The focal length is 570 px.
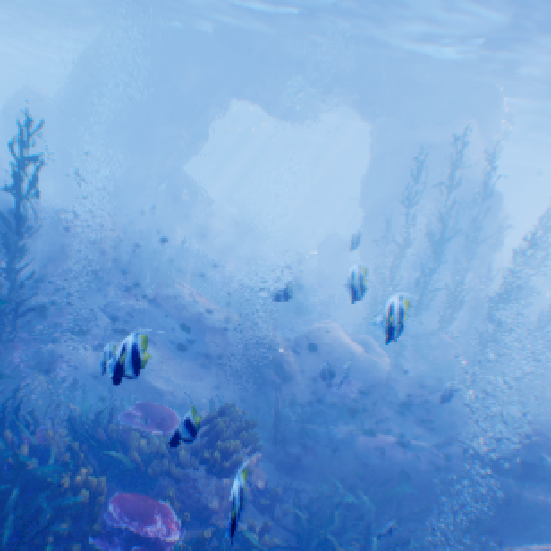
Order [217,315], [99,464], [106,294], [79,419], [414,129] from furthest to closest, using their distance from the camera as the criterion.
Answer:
[414,129] > [106,294] > [217,315] > [79,419] > [99,464]

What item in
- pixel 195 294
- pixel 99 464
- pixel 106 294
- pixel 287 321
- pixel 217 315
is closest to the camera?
pixel 99 464

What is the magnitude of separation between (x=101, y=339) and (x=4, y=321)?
6.32 metres

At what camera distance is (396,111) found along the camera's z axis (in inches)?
1303

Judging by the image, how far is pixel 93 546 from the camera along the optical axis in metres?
6.80

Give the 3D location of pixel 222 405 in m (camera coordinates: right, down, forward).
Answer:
(-1.33, 3.17, 13.47)

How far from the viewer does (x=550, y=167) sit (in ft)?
214

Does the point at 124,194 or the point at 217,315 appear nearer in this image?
the point at 217,315

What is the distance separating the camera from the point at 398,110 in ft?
108

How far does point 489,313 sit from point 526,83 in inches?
701

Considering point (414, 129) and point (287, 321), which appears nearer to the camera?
point (287, 321)

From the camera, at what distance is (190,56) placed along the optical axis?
32.9 m

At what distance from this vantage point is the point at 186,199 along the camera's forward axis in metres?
37.6

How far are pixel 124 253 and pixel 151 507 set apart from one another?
61.8 feet

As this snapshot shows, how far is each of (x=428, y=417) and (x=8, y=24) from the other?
4089 centimetres

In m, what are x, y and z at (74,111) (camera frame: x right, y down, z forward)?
(-12.46, -9.82, 34.65)

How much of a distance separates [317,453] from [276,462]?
35.9 inches

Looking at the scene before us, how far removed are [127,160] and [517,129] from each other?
28312 mm

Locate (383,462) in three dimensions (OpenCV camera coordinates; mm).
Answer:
(2069, 3780, 11529)

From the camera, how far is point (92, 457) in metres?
9.46

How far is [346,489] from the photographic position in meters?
10.4

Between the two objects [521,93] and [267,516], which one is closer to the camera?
[267,516]

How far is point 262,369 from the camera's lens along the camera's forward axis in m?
15.5
